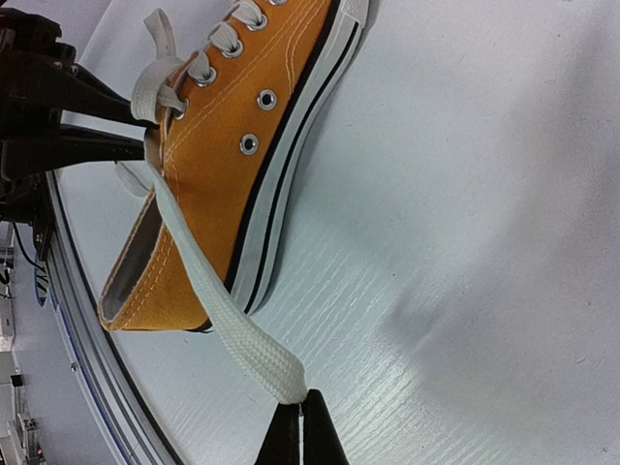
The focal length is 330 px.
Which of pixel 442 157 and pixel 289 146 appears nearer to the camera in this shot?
pixel 442 157

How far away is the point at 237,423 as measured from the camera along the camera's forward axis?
0.581ft

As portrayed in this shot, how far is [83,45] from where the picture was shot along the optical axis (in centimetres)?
44.0

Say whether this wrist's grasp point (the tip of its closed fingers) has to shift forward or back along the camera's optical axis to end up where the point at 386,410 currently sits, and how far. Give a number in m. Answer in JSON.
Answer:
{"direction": "forward", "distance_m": 0.038}

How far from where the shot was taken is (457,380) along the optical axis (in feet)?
0.383

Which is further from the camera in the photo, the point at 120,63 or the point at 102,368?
the point at 120,63

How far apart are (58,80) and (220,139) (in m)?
0.084

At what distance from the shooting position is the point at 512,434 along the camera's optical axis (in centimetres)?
10.0

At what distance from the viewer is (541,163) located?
10.6 centimetres

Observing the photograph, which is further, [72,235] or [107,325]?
[72,235]

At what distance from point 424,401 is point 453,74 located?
0.470ft

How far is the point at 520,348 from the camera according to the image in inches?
4.12

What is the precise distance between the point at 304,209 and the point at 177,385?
156 millimetres

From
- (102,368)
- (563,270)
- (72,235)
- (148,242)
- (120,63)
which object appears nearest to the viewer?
(563,270)

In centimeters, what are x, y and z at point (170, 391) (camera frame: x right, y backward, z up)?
(-9.7, -21.4, -11.6)

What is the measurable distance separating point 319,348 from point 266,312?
0.114ft

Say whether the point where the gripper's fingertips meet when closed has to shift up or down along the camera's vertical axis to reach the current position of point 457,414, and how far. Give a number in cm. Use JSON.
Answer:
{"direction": "down", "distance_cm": 2.4}

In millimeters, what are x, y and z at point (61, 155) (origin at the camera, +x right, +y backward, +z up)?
(-114, -126, 37)

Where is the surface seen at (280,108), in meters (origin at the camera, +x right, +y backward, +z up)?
(-0.009, -0.134, 0.053)

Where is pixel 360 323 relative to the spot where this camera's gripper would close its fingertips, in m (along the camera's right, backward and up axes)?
(0.023, -0.049, 0.011)

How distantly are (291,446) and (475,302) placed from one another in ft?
0.295

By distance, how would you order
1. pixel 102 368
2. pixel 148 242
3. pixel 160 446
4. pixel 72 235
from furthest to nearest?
pixel 72 235 > pixel 102 368 > pixel 160 446 > pixel 148 242

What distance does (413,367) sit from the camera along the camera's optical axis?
128 millimetres

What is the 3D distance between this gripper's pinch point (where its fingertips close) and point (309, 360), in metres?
0.062

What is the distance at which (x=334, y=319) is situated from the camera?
15.0 centimetres

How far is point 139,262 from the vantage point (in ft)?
0.423
